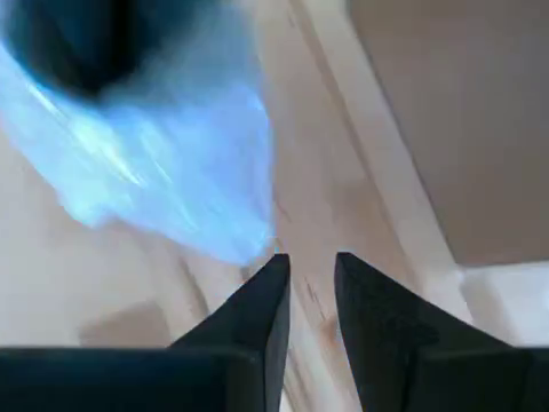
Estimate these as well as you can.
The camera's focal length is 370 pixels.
Between the spot at [431, 318] and the spot at [463, 285], how much farther out is the latter? [centimetres]

21.9 cm

So how far is the spot at [463, 285] from the spot at [20, 153]? [centimetres]

31.4 cm

From the spot at [128, 255], how far is the spot at [122, 235]? [centimetres]

1.3 cm

How far from the camera would you say the spot at [20, 153] is? [centimetres]

21.1 cm

